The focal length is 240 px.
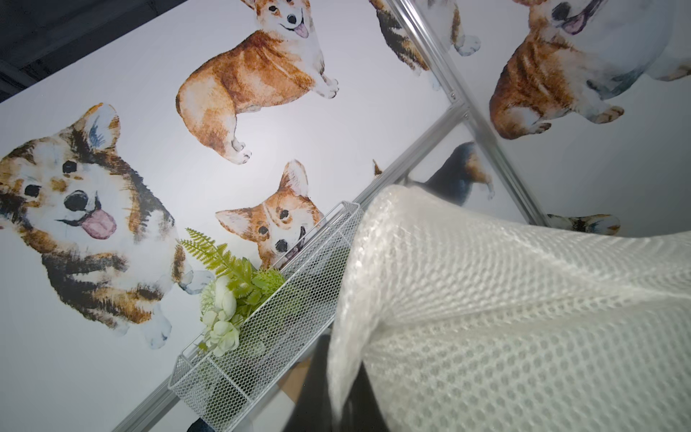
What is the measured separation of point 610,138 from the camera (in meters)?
0.476

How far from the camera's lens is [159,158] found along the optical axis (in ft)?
1.488

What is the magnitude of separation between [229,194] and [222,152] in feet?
0.267

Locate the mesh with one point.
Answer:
(523, 318)

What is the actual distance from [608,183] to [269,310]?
74.2 centimetres

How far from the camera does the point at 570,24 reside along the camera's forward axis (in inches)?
16.48

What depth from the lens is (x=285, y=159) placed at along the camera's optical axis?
20.64 inches

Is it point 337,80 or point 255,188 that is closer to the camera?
point 255,188

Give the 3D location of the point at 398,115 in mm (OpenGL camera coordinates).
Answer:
(151, 227, -607)

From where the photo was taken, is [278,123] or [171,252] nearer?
[171,252]

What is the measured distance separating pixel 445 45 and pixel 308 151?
42.6cm

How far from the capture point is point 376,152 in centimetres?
58.5

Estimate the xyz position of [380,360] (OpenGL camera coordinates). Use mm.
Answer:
(19, -62, -107)

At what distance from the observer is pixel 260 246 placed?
0.498 m

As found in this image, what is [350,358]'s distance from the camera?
76 millimetres

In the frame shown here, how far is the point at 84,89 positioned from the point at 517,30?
2.674 ft

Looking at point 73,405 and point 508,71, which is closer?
point 73,405

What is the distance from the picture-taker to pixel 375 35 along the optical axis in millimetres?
600
